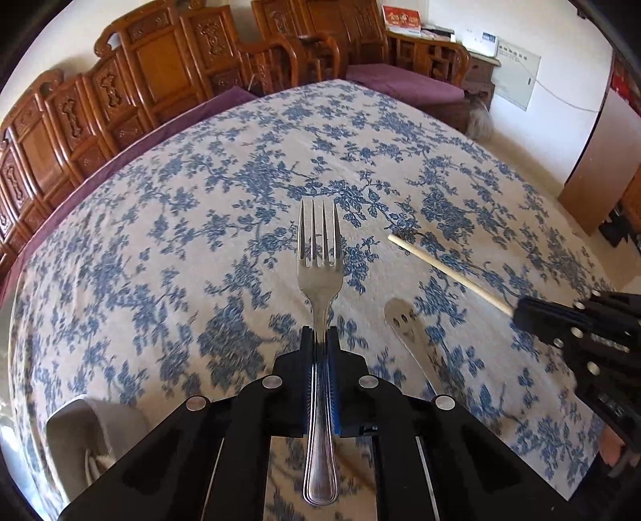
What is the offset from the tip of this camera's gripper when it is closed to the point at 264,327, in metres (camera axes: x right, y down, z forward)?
(-0.041, 0.006, 0.046)

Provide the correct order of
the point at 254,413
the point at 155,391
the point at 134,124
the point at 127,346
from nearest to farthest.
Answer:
the point at 254,413 < the point at 155,391 < the point at 127,346 < the point at 134,124

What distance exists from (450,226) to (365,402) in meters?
0.20

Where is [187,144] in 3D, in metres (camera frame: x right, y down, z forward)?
(-0.233, -0.225, 0.346)

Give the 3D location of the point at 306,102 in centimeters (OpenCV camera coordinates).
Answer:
(-2.6, -32.5, 38.9)

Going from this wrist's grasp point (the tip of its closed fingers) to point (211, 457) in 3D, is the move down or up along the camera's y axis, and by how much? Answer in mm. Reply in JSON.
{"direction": "down", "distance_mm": 24}

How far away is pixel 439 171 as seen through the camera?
257mm

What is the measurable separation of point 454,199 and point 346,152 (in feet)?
0.46

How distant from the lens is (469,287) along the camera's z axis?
17.3cm

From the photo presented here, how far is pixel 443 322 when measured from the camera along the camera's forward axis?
167 mm

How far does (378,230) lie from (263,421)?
0.19 m

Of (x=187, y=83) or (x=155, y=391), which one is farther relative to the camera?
(x=187, y=83)

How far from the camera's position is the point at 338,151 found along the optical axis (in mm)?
284

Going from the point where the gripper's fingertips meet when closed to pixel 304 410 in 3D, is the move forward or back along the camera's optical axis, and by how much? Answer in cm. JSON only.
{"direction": "back", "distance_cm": 6.0}

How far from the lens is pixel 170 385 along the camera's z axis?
15.4 centimetres

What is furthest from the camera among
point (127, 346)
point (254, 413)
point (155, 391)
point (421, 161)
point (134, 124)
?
point (134, 124)

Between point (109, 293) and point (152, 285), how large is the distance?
7.3 centimetres

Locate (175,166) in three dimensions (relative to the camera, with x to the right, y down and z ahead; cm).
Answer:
(-22.6, -16.5, 31.1)

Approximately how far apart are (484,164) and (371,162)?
17.4cm

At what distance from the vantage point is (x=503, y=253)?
0.19 meters

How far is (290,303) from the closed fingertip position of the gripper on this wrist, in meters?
0.06

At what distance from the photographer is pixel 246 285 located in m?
0.20

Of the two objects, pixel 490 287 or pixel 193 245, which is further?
pixel 193 245

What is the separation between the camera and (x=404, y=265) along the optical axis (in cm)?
19.4

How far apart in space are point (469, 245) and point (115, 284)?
372 millimetres

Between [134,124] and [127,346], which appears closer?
[127,346]

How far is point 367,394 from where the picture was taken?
7.5 centimetres
